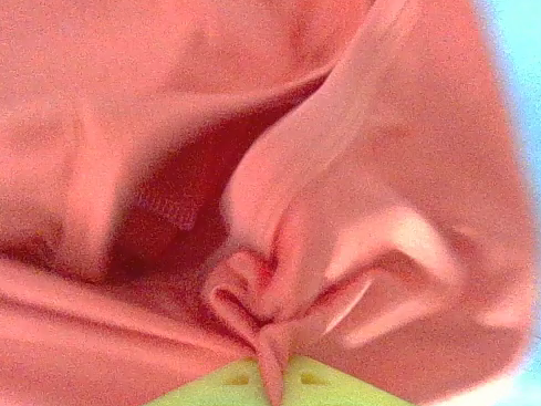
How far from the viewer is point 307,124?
0.122 metres

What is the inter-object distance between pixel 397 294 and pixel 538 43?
0.088 meters

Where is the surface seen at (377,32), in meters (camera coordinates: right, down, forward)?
(0.032, -0.051, 0.131)

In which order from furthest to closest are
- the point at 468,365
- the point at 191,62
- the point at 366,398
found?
1. the point at 191,62
2. the point at 468,365
3. the point at 366,398

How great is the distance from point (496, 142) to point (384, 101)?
3.9 centimetres

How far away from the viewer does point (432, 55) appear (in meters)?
0.138

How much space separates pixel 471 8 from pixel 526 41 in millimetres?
20

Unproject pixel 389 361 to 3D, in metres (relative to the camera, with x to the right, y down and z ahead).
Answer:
(0.033, 0.044, 0.119)

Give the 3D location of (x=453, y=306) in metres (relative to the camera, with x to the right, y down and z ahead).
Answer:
(0.055, 0.031, 0.129)

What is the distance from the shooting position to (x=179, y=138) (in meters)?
0.140

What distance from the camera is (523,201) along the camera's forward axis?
0.139m

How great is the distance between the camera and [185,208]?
145mm

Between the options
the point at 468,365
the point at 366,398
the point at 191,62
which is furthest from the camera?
the point at 191,62

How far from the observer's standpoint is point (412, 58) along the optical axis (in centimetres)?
13.7

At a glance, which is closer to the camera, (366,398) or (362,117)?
(366,398)

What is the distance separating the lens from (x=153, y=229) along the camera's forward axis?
0.477 ft

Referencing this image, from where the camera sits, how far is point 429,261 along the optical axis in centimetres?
12.4

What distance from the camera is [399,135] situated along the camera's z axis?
0.443 feet

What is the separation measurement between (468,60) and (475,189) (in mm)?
41

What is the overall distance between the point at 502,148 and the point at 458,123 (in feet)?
0.054

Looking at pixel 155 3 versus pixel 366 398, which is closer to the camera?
pixel 366 398
